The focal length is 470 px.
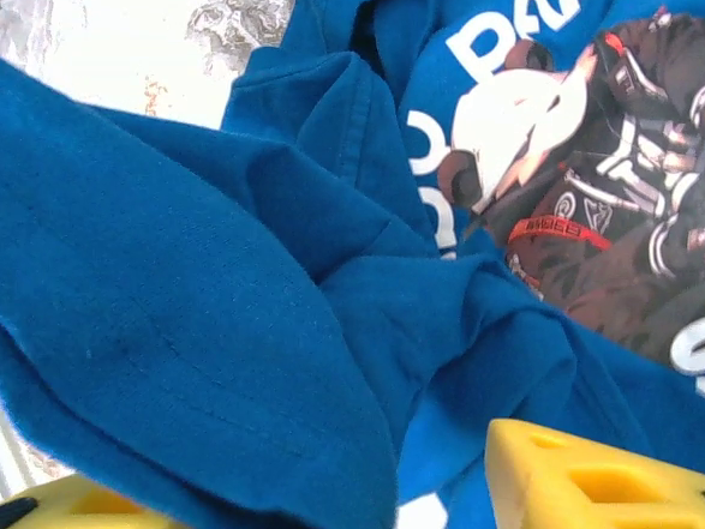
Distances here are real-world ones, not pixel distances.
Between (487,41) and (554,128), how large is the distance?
58 millimetres

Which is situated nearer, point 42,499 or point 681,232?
point 42,499

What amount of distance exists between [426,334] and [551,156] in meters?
0.093

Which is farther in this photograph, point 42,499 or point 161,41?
point 161,41

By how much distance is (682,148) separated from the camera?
0.586 ft

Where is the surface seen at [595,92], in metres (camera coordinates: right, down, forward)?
(0.096, -0.068, 0.182)

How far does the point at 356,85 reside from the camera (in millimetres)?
219

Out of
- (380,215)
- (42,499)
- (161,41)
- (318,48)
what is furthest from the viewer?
(161,41)

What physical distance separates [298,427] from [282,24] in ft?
0.958

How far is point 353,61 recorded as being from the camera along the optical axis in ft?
0.709

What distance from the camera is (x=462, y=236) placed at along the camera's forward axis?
0.672ft

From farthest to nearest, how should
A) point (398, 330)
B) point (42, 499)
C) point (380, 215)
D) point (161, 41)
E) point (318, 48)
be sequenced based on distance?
point (161, 41)
point (318, 48)
point (380, 215)
point (398, 330)
point (42, 499)

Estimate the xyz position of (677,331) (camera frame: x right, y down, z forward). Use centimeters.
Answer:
(12.7, 2.6, 17.8)

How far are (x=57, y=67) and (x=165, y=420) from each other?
1.330ft

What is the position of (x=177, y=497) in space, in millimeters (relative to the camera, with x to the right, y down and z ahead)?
(-24, 32, 64)

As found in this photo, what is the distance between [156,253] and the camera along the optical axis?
0.078 metres

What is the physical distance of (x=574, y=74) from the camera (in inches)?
7.21

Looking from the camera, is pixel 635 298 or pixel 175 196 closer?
pixel 175 196

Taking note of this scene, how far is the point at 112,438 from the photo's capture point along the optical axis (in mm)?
63

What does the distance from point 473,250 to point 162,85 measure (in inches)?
9.97

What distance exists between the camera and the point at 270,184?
0.144m

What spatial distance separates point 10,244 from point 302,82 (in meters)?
0.182

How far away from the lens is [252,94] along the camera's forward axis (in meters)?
0.238
